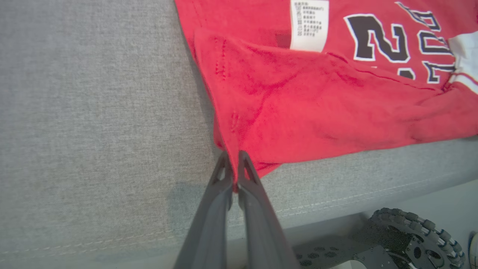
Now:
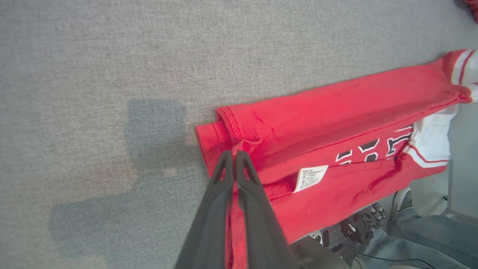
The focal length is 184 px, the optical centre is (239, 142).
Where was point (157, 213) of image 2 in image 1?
[111, 67]
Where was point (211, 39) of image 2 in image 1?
out of view
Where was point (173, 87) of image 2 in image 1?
out of view
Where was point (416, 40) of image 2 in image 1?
out of view
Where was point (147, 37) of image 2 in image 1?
out of view
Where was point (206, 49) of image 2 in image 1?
out of view
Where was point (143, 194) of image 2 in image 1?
[101, 41]
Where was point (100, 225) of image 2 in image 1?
[45, 65]
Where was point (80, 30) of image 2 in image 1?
out of view
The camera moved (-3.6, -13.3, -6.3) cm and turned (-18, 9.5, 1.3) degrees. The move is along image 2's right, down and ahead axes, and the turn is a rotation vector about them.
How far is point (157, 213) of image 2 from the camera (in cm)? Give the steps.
Match in image 1: (111, 67)
Lens distortion: small
Without the rotation = (111, 67) rotated by (18, -9.5, -1.3) degrees = (16, -31)
Shift in y = -31 - 213 = -244 px
Pixels from centre = -31 - 142 = -173 px
Depth = (focal length · move down - pixels from centre · move ahead) / shift = (184 · (-13.3) - (-173) · (-6.3)) / (-244) = (-2447.2 - 1089.9) / (-244) = -3537.1 / (-244) = 14.5 cm
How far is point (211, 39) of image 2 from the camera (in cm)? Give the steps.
Match in image 1: out of view, so can't triangulate
Estimated depth ≈ 13.9 cm
